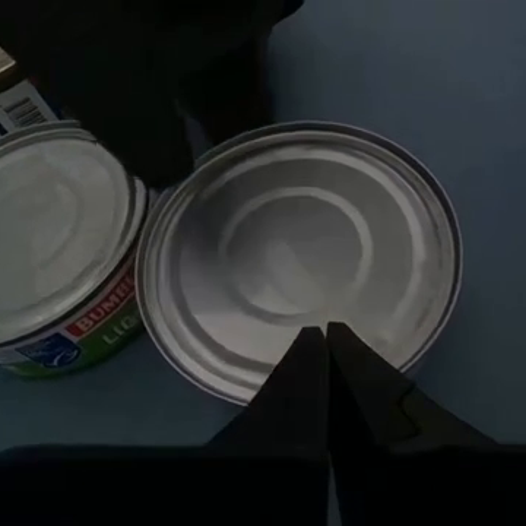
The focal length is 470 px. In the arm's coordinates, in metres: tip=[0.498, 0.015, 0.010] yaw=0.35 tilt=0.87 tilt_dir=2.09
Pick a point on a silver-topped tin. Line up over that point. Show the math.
Silver-topped tin: pixel (303, 238)
Going straight down, the gripper lands at: (336, 390)
Gap right in the picture ≈ -0.004 m
Gap up in the picture ≈ 0.035 m
Picture right, in the arm's axes = (cos(yaw), sin(yaw)) = (cos(0.35), sin(0.35)) = (0.939, 0.343)
Picture up, in the arm's axes = (-sin(yaw), cos(yaw)) = (-0.343, 0.939)
Move = gap right × picture right + gap up × picture up = -0.004 × (0.939, 0.343) + 0.035 × (-0.343, 0.939) = (-0.016, 0.031) m
Goal = tip + move = (0.498, 0.015) + (-0.016, 0.031) = (0.482, 0.046) m
Length of the move = √((-0.016)² + 0.031²) = 0.035 m
Already lined up (within 0.02 m)? 0.035 ≥ 0.02, so no
